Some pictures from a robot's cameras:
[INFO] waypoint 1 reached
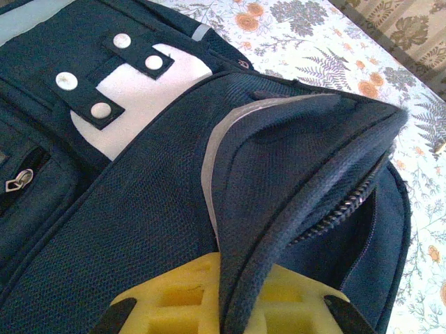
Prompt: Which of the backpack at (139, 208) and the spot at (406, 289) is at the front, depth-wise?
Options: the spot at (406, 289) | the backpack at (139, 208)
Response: the backpack at (139, 208)

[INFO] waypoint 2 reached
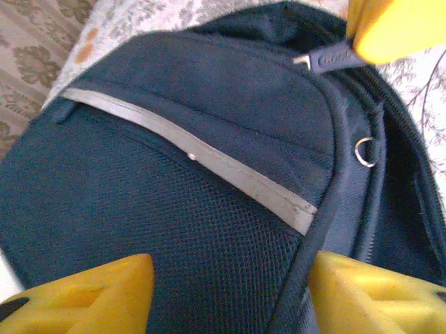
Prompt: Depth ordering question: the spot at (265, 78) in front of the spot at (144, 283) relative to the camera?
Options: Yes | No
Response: No

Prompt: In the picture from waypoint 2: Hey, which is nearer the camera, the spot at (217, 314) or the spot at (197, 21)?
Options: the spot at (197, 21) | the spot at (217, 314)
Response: the spot at (217, 314)

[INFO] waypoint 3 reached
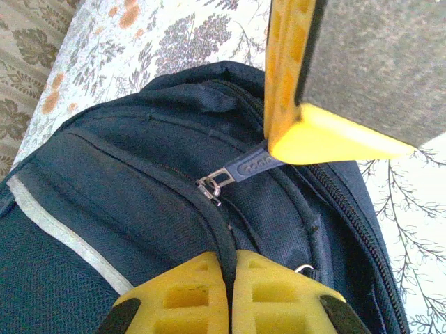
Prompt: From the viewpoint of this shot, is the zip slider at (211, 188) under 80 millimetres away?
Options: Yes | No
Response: No

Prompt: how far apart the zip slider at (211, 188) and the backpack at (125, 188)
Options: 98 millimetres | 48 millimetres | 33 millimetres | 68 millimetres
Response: 48 millimetres

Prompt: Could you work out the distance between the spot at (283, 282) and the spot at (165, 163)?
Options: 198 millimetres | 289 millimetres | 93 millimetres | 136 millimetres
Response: 93 millimetres

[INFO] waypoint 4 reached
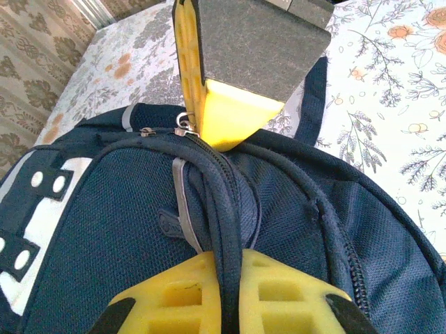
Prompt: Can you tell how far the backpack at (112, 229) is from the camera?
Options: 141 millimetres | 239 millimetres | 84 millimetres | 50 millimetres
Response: 141 millimetres

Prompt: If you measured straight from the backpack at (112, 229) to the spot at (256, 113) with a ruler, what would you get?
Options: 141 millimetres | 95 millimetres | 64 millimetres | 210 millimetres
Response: 95 millimetres

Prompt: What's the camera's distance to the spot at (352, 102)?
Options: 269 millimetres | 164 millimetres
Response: 269 millimetres

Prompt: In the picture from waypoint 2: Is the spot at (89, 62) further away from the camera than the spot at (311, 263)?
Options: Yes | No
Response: Yes

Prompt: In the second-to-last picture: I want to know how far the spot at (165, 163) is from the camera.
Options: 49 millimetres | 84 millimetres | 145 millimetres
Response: 145 millimetres

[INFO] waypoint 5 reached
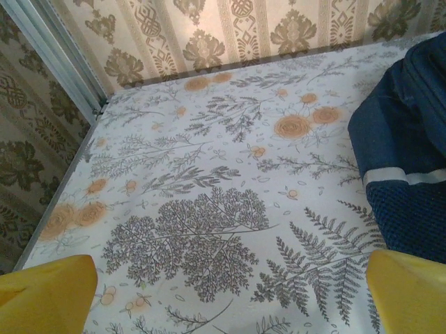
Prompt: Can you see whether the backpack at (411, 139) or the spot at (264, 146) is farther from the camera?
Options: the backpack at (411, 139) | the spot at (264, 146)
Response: the spot at (264, 146)

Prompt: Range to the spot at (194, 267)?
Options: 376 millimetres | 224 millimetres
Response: 224 millimetres

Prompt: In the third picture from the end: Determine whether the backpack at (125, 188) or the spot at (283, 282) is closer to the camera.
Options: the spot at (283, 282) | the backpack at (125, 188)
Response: the spot at (283, 282)

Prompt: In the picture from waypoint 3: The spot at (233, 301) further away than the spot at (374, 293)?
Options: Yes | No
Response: No

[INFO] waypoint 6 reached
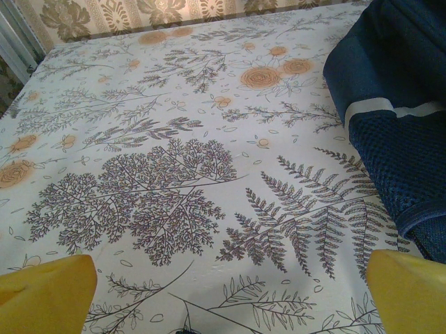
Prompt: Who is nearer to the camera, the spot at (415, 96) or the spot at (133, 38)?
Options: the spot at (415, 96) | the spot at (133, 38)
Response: the spot at (415, 96)

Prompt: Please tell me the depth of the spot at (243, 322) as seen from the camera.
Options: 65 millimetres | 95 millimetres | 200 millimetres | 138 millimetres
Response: 138 millimetres

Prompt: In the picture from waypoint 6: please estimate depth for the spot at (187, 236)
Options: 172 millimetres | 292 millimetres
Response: 172 millimetres

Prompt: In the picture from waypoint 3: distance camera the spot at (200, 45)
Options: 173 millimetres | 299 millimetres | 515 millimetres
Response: 299 millimetres

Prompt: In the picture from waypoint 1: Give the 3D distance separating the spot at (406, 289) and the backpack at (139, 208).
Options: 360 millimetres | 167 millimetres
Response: 360 millimetres

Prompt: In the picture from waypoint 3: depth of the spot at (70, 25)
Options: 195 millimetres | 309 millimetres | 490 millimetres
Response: 490 millimetres

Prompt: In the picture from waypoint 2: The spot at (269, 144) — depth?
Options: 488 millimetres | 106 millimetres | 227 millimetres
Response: 106 millimetres

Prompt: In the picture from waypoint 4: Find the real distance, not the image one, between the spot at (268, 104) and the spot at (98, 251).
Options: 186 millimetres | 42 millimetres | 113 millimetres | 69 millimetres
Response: 113 millimetres

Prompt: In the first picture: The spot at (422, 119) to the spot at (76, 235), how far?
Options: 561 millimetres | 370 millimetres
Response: 561 millimetres

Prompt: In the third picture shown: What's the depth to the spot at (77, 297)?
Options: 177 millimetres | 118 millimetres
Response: 118 millimetres

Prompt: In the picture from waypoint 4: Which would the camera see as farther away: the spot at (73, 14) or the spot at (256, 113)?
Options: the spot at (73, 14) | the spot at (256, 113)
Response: the spot at (73, 14)

